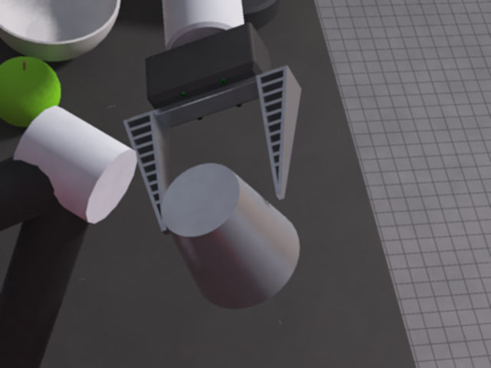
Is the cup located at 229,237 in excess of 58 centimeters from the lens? yes
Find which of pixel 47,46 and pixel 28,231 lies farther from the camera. pixel 47,46
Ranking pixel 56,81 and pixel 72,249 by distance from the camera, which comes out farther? pixel 56,81
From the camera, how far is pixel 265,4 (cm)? 138.5 centimeters
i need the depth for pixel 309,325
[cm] 118.2 centimeters
